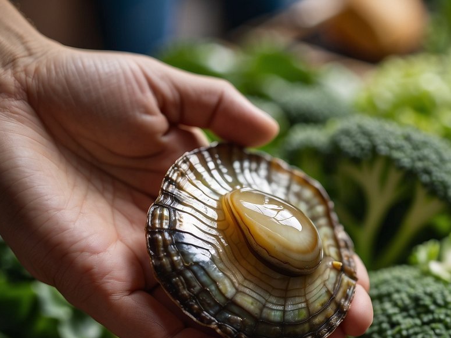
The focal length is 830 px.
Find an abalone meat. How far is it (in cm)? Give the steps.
Location: (250, 249)
Edge pixels: (169, 170), (333, 329)
Apparent size = sqrt((333 - 169)**2 + (329 - 170)**2) = 228 px
Real size ~ 10.8 cm
Distance = focal length * real size / apparent size = 830 * 10.8 / 228 = 39.3 cm
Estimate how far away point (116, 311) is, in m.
0.387
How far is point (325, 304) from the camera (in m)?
0.398
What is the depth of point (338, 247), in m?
0.428
